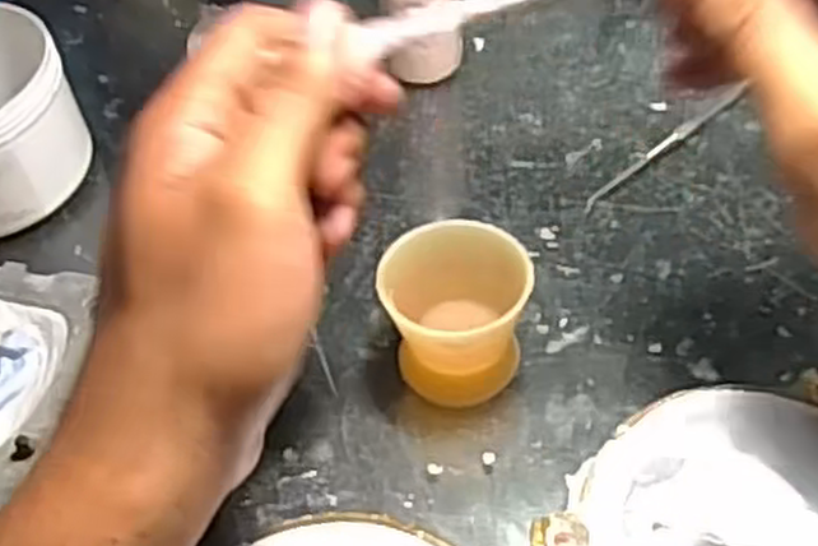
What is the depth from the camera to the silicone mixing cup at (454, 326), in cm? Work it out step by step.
Edges: (454, 219), (454, 409)
Actual size parallel to the image plane ~ 6.8 cm
Size in the image = 409 - 219 = 190 px
Focal length ~ 1010 px
Distance = focal length * actual size / size in the image = 1010 * 6.8 / 190 = 36.1 cm
